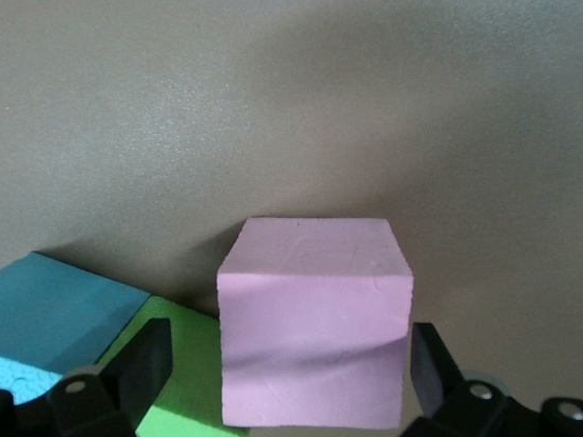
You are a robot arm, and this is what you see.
Compute the distance between the fingertips and the sky-blue block @ [41, 316]. Tell me briefly.
The sky-blue block @ [41, 316] sits 98 millimeters from the gripper's fingertips.

Fingertips to the pink block @ [314, 336]: how far? Tell me briefly.
The pink block @ [314, 336] lies roughly 33 millimeters from the fingertips.

Estimate how far the green block @ [188, 383] sits to the left or right of the gripper tips. Use a full sentence.
I need to move sideways to line up with the green block @ [188, 383], and the move is 39 millimeters to the left.

